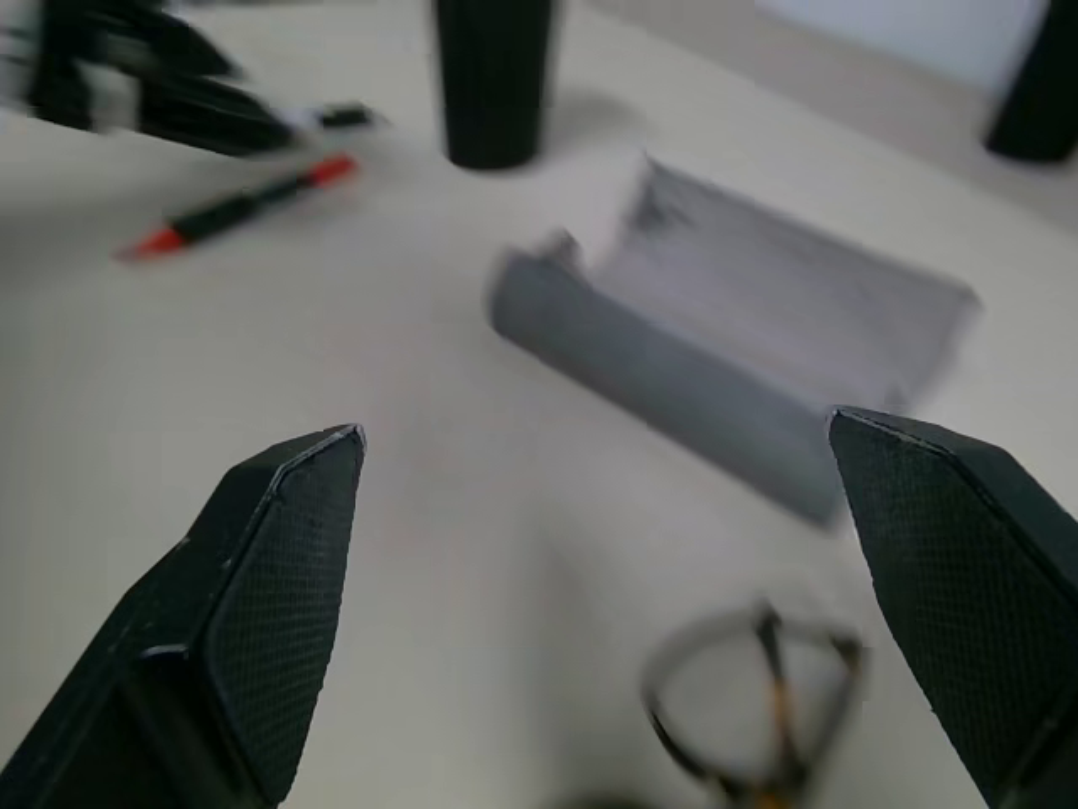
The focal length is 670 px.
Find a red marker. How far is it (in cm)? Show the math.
Pixel: (223, 214)
Edges: (125, 256), (353, 161)
Apparent span = sqrt((353 - 125)**2 + (256 - 161)**2) = 247 px
Physical span ~ 13.0 cm
Depth = focal length * physical span / apparent span = 670 * 13.0 / 247 = 35.3 cm
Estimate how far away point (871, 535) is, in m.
0.090
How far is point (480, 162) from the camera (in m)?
0.378
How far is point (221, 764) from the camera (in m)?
0.061
